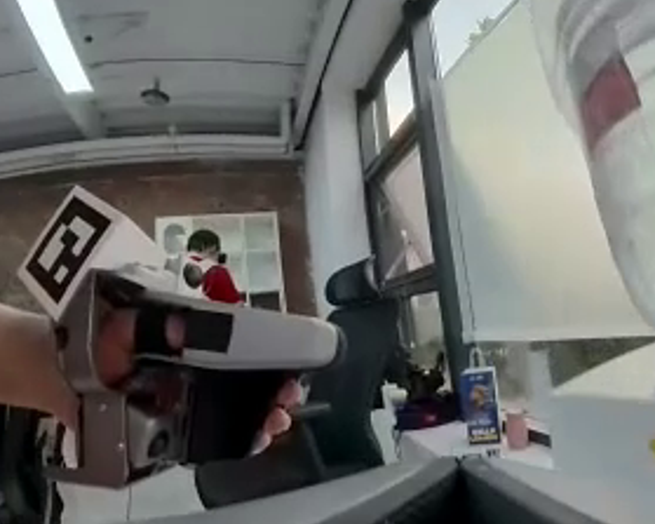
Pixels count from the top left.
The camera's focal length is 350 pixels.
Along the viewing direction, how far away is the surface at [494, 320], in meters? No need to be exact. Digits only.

1.30

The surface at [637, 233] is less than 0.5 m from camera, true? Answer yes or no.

Yes.

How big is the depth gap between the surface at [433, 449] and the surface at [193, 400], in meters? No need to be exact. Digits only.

0.97

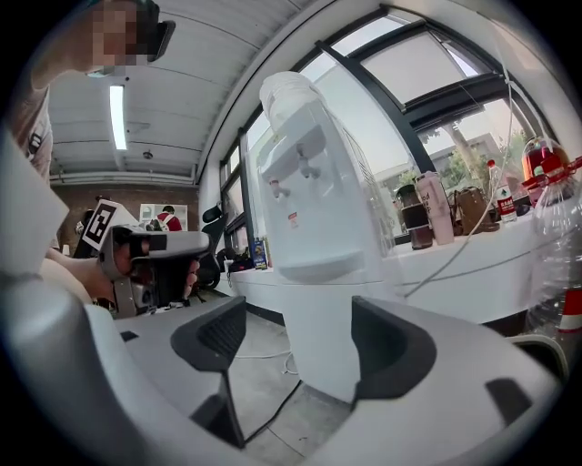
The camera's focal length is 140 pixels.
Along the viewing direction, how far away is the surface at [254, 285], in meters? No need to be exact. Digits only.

1.05

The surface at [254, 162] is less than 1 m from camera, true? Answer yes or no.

No.

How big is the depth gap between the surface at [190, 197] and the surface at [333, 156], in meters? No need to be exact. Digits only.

2.56

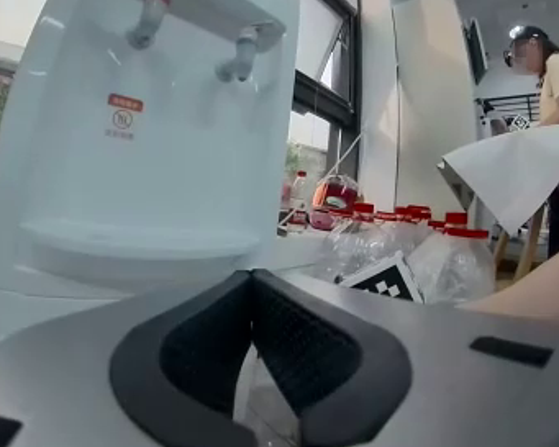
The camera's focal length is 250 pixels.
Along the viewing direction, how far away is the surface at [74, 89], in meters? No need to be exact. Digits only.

0.15

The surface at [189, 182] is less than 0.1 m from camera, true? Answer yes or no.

No.

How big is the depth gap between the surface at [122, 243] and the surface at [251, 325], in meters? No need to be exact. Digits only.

0.06

